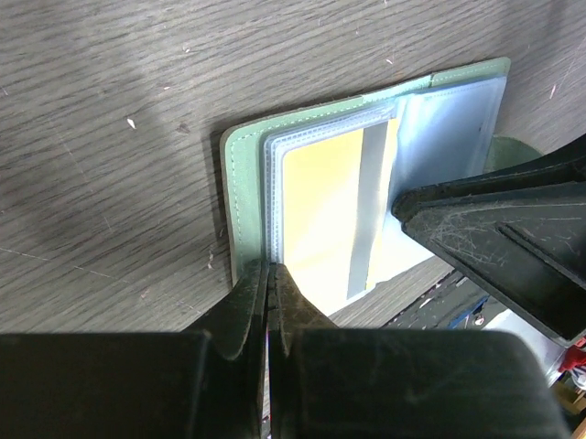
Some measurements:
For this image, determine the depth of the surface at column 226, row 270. roughly 148 millimeters
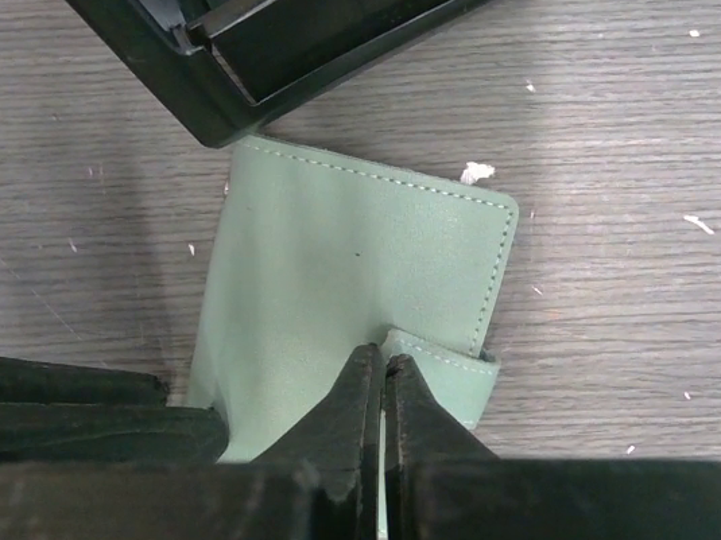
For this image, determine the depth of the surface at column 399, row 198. roughly 157 millimeters
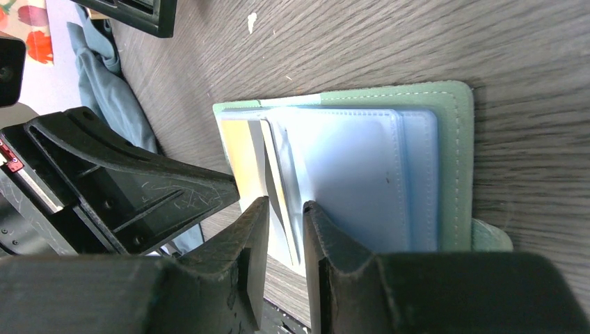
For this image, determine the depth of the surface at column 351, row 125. roughly 107 millimeters
